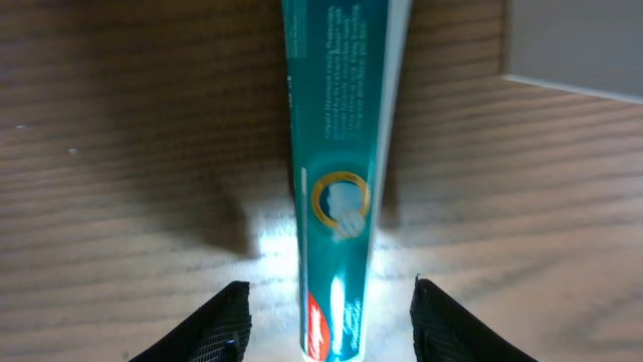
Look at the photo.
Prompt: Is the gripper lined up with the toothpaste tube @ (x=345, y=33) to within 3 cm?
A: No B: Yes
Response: A: No

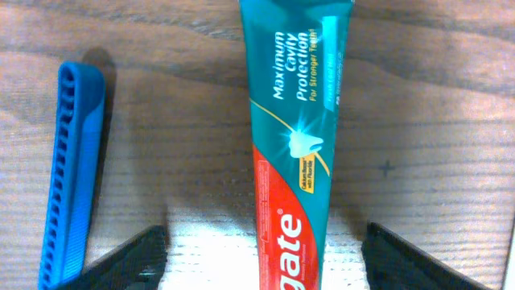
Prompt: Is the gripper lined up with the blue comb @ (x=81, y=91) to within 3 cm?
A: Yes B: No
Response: B: No

